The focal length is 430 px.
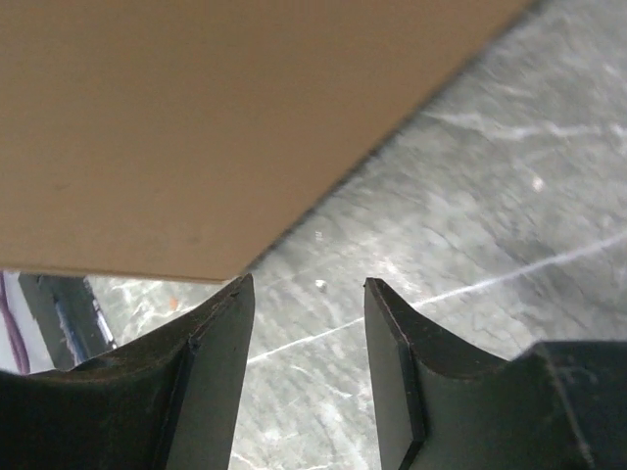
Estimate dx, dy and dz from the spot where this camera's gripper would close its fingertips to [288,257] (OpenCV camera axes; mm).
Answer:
(-15, -4, 124)

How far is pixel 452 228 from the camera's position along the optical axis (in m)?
0.209

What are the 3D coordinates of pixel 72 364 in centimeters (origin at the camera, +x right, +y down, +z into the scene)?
(-24.9, 13.4, 44.5)

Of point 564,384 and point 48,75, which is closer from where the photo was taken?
point 564,384

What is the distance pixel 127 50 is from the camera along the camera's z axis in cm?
12.6

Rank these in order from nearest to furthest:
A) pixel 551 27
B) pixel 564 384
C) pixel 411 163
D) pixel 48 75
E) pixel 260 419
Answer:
pixel 564 384, pixel 48 75, pixel 551 27, pixel 411 163, pixel 260 419

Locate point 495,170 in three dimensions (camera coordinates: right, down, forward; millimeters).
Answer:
(85, -30, 196)

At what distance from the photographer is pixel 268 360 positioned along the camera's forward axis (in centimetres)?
28.6

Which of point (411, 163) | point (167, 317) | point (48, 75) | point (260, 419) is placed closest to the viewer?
point (48, 75)

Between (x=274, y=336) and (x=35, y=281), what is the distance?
371mm

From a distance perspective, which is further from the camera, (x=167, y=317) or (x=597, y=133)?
(x=167, y=317)

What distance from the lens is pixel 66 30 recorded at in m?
0.115

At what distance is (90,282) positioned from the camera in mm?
433

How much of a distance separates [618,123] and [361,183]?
123mm

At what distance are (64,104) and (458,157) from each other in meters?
0.166

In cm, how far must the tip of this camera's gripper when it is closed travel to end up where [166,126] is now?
7.9

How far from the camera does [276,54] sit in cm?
14.7

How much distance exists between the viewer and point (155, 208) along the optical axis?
19.7 cm

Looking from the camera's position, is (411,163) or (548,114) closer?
(548,114)

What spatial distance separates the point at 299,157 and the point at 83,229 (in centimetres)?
10.3

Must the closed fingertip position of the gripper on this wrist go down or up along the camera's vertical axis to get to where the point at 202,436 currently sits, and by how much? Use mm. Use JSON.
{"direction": "down", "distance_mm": 23}

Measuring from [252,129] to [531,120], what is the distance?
12.3cm

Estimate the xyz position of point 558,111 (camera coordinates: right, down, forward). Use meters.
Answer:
(0.106, -0.054, 0.180)

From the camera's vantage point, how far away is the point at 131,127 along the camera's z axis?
15.2cm

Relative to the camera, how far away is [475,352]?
80 millimetres

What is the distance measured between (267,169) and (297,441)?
0.580 feet

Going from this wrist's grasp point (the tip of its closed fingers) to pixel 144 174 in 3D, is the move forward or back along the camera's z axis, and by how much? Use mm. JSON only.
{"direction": "forward", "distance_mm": 25}
